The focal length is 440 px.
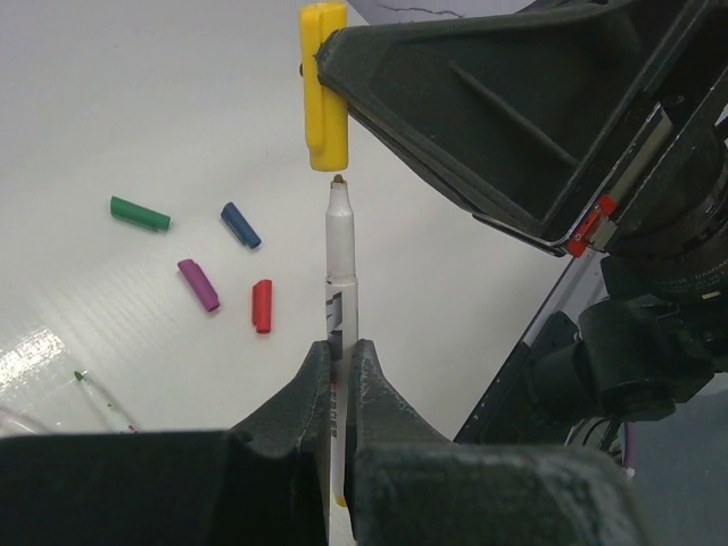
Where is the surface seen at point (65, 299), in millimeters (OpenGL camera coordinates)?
(-196, -15, -282)

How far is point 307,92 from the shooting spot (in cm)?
11.4

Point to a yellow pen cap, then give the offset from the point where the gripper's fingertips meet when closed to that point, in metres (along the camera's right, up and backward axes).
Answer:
[323, 85], offset (-0.004, 0.074, 0.035)

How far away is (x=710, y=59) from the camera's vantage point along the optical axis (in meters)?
0.133

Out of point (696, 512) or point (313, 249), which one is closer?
point (313, 249)

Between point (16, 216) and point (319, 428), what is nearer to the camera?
point (319, 428)

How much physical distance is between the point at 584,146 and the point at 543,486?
0.125m

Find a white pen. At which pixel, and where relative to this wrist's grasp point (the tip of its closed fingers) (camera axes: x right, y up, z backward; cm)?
[339, 273], offset (-0.1, 2.6, 1.7)

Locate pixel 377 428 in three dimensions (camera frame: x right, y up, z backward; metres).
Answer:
(0.001, -0.027, -0.078)

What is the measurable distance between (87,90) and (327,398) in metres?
0.390

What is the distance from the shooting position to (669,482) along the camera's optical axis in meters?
0.442

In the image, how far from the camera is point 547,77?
0.130 metres

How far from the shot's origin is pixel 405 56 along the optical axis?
11.3cm

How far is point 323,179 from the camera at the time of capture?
0.433m

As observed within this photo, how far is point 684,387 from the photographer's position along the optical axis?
0.297 metres

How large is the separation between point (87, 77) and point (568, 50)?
39.1 centimetres

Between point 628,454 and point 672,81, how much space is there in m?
0.396

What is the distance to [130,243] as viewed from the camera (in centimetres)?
31.7

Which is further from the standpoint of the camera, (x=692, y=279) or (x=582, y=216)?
(x=692, y=279)
